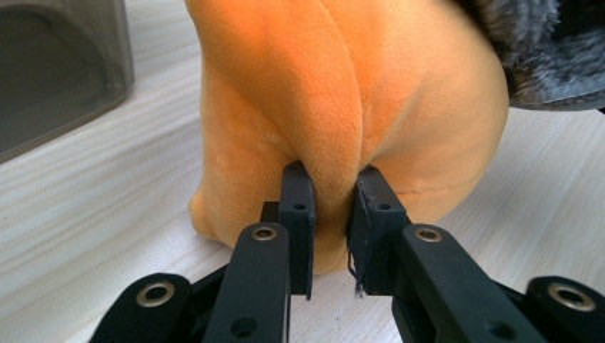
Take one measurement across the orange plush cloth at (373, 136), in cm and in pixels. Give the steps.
True size ≈ 9.9 cm
Edge pixels: (203, 136), (500, 136)
Size in pixels = 500 - 203 = 297 px
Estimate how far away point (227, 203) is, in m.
0.103
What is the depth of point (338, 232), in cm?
9.5
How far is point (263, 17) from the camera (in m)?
0.075
